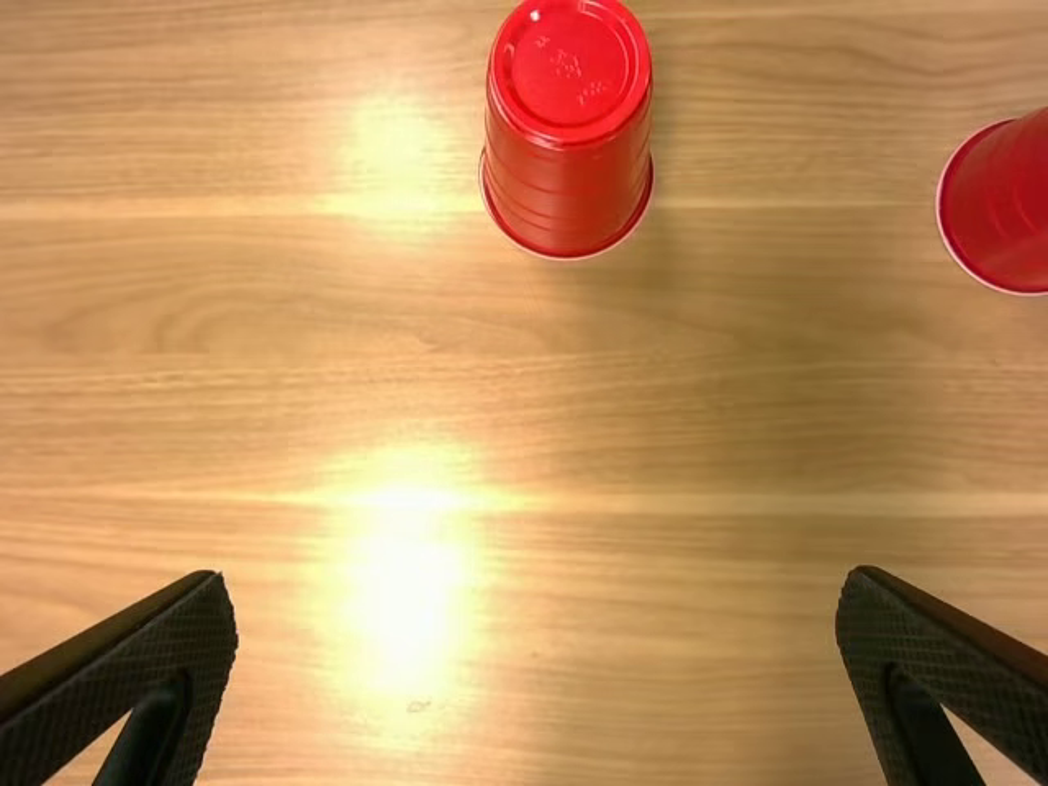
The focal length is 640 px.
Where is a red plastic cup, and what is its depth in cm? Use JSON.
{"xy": [565, 159], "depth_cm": 25.4}
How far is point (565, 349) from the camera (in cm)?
34.8
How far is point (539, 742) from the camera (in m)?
0.34
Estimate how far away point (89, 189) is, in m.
0.36
